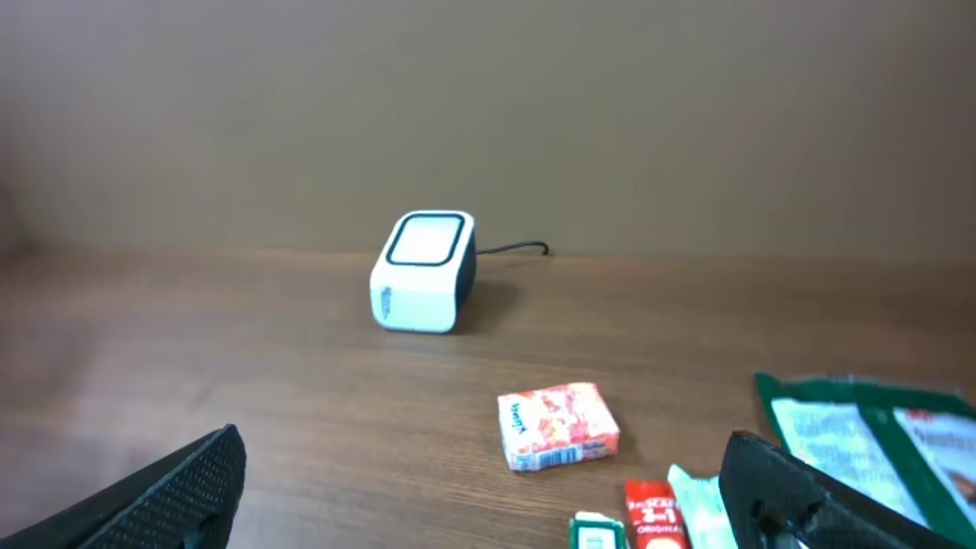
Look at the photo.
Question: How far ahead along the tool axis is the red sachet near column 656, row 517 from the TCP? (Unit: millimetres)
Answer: 126 millimetres

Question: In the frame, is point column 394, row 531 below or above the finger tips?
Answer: below

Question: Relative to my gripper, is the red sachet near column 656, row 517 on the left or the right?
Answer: right

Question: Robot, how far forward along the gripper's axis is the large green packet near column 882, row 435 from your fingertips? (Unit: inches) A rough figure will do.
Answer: 7 inches

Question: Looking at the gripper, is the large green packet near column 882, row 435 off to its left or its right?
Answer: right

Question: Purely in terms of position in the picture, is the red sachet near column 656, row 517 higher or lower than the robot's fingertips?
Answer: lower

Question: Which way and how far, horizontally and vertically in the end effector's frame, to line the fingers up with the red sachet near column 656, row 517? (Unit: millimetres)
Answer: right by 98 millimetres, down by 172 millimetres

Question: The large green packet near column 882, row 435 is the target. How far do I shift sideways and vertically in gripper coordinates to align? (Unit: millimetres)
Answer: right by 253 millimetres, down by 152 millimetres

